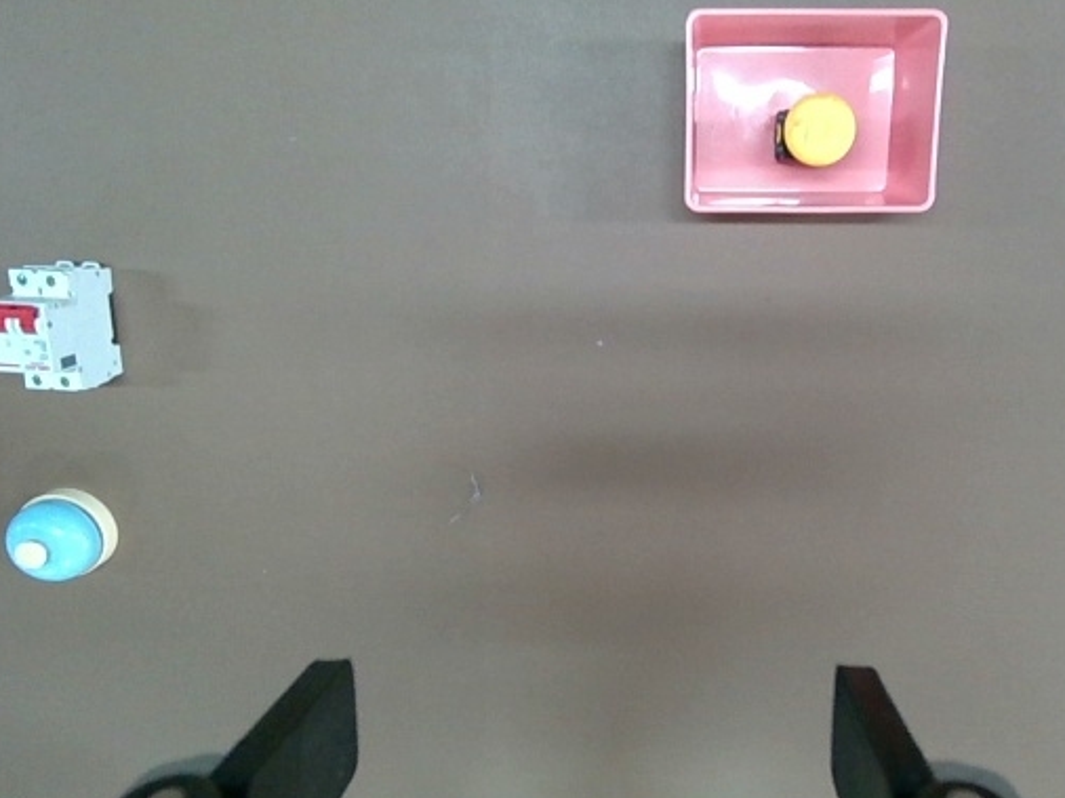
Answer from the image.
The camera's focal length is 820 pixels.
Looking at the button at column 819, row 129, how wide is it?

approx. 4.1 centimetres

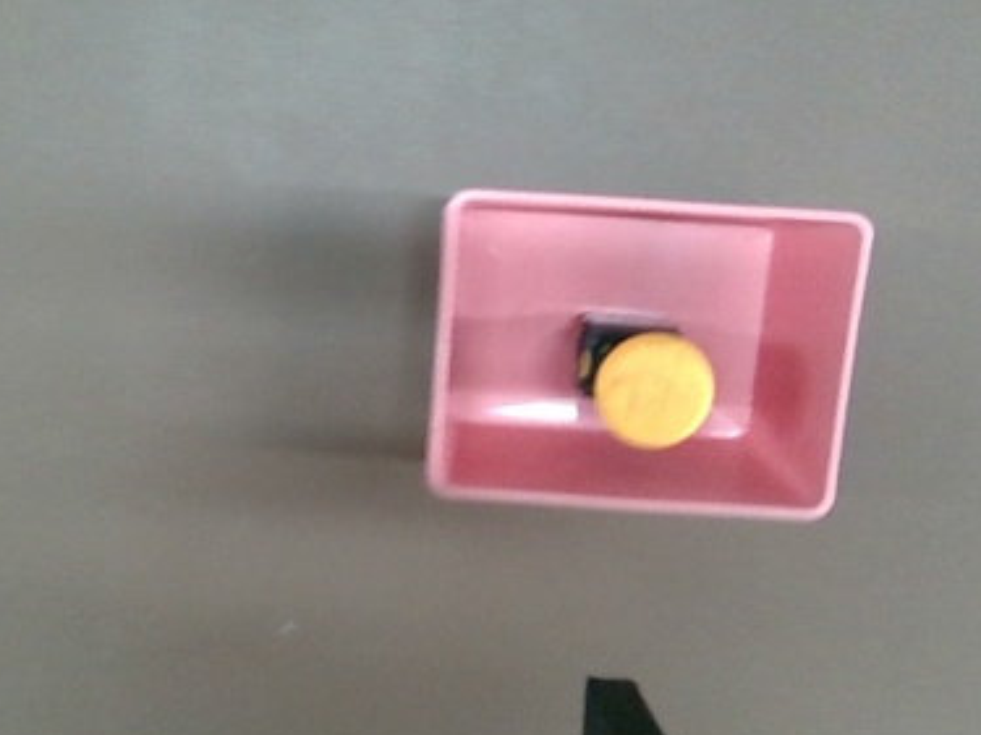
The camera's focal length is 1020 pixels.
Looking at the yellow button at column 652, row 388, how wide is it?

approx. 4.0 centimetres

